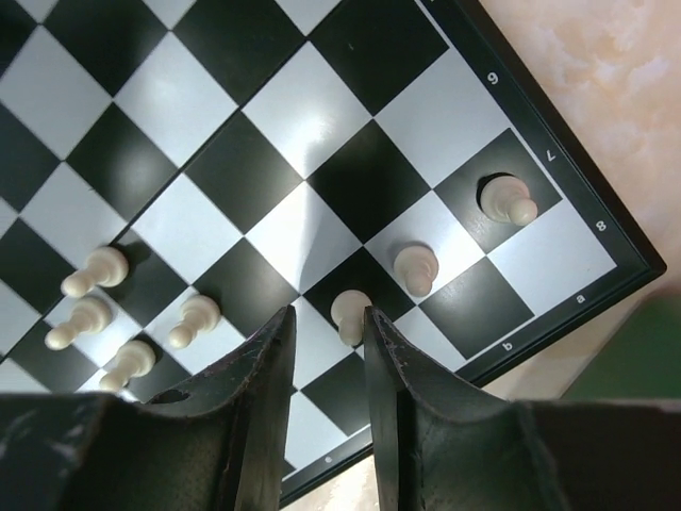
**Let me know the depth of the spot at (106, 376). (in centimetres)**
roughly 16.0 centimetres

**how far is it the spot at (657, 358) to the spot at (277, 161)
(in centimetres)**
roughly 15.3 centimetres

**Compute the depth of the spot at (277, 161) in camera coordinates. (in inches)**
roughly 5.7 inches

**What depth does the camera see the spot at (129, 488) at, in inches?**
roughly 1.4 inches

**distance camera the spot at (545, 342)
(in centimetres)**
roughly 16.0 centimetres

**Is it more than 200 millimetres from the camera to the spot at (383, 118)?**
nope

